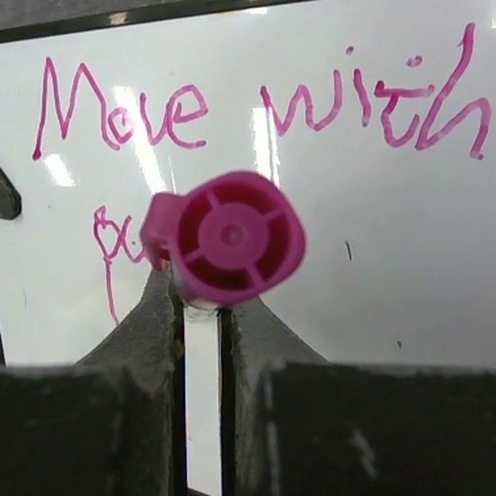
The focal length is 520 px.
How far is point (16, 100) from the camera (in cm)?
23.1
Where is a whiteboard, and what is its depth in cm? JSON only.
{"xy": [449, 155], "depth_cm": 15.3}
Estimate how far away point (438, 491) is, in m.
0.03
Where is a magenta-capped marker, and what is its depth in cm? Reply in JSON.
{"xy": [230, 237], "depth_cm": 6.4}
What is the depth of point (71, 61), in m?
0.21
